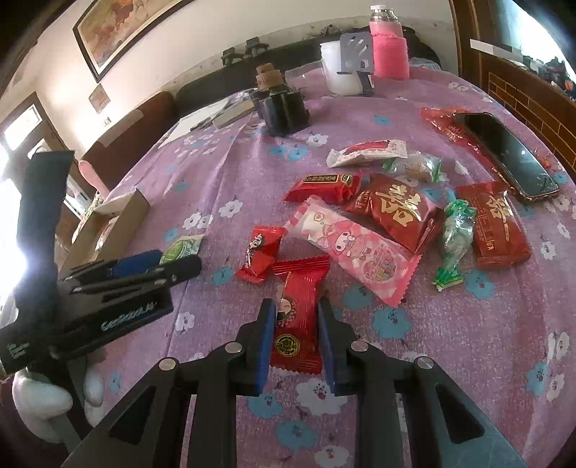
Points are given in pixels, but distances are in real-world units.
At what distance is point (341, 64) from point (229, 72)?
1330 millimetres

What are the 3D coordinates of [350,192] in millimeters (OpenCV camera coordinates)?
(43, -42, 160)

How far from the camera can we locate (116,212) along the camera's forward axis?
11.75 inches

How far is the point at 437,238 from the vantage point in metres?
0.127

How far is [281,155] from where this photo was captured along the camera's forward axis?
0.238 metres

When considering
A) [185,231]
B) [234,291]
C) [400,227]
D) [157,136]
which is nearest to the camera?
[400,227]

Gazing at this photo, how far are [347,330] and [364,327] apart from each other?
31 millimetres

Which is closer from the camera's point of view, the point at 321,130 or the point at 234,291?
the point at 234,291

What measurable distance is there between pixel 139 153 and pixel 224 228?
1.534 meters

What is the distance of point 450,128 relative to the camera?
186 mm

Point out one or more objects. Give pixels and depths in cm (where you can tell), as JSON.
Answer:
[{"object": "phone", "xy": [504, 151]}, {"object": "smaller red candy", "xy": [261, 252], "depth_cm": 14.9}, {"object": "green twist-wrapped sweet", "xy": [455, 237], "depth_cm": 11.2}, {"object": "pink packet", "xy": [356, 248], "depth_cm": 12.7}]

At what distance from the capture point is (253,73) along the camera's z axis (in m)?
1.093

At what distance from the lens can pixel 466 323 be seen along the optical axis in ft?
0.308

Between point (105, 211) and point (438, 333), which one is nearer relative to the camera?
point (438, 333)

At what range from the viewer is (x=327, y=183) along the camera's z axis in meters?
0.170

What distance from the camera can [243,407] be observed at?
0.104 meters

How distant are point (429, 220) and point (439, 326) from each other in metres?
0.069

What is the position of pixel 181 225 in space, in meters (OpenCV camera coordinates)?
(-0.124, -0.024, 0.223)
